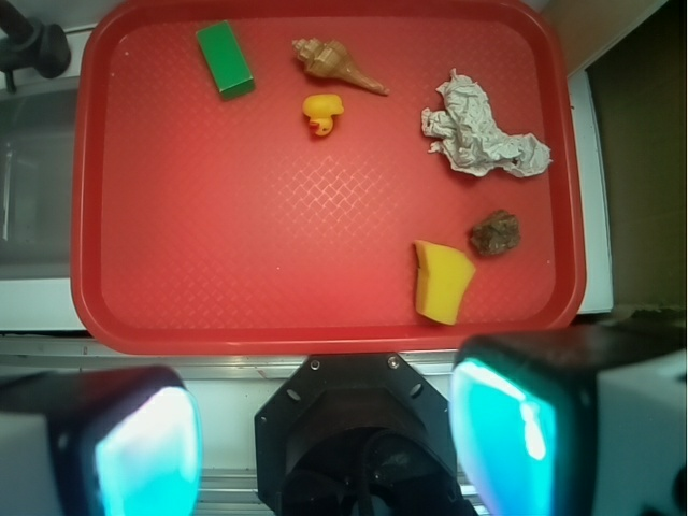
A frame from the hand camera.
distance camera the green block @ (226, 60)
28.1 centimeters, roughly.
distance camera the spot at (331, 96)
28.0 centimeters, roughly.
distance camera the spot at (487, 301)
28.6 centimeters, roughly.
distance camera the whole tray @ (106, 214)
27.9 centimeters, roughly.
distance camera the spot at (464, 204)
29.0 centimeters, roughly.
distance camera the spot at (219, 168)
28.5 centimeters, roughly.
